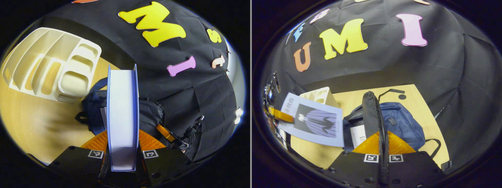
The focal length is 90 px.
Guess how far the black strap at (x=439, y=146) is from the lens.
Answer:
Approx. 25.0 centimeters
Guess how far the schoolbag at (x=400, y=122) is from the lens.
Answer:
Approx. 37.0 centimeters
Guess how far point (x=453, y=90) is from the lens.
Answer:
Approx. 52.3 centimeters
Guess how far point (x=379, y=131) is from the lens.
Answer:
Approx. 12.8 centimeters
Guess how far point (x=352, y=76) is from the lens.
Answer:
Approx. 64.2 centimeters
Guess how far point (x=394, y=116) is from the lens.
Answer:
Approx. 41.2 centimeters
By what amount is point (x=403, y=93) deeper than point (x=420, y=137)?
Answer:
Approx. 34.2 centimeters
